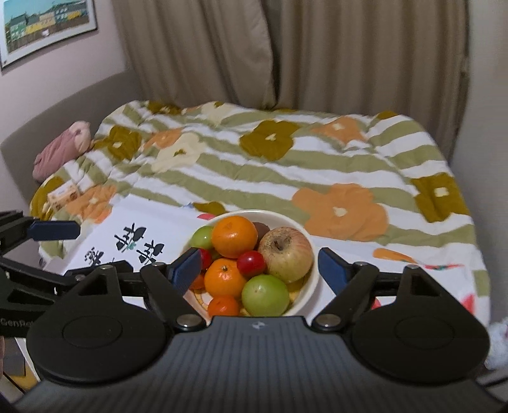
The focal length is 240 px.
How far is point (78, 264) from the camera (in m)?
0.35
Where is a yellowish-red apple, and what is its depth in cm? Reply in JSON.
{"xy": [285, 254], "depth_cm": 27.1}
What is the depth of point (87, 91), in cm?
107.9
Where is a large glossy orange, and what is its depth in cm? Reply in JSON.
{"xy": [234, 237], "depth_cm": 28.2}
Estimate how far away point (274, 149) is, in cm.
89.4
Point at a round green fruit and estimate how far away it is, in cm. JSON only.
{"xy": [265, 295], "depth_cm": 23.7}
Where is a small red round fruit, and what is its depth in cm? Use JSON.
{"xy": [251, 262], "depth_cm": 26.4}
